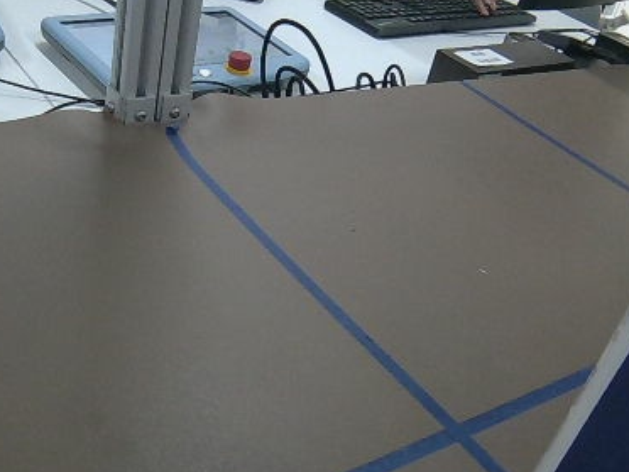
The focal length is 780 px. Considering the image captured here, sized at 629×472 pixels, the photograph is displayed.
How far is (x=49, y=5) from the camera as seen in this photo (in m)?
1.113

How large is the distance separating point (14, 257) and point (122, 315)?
8.3cm

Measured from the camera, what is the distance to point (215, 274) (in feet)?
1.680

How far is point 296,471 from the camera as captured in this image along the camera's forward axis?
0.392 metres

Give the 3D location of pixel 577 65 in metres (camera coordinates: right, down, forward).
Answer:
(0.409, -0.266, 1.259)

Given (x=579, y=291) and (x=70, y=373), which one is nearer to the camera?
(x=70, y=373)

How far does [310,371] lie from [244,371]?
4.0 centimetres

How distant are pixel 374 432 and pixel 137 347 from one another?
14.1 cm

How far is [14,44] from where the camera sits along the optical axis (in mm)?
976

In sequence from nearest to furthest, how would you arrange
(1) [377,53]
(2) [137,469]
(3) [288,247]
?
1. (2) [137,469]
2. (3) [288,247]
3. (1) [377,53]

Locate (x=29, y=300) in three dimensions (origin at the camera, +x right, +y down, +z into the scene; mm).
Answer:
(-167, 38, 452)

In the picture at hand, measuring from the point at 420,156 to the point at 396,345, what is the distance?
278 mm

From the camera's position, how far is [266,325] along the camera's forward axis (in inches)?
18.91

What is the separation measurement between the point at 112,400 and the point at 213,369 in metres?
0.062

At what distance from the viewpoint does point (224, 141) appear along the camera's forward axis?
2.189 feet

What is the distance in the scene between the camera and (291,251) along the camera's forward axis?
554mm

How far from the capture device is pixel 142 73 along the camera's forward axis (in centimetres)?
63.2

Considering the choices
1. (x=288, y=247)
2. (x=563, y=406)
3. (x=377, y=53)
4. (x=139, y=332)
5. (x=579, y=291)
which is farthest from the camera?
(x=377, y=53)

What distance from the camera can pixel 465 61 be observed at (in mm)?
1095

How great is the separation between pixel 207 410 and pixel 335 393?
0.076 m

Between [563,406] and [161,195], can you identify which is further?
[161,195]

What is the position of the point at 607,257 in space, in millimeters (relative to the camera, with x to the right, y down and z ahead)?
(236, 18, 646)

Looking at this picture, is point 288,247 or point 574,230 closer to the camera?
point 288,247
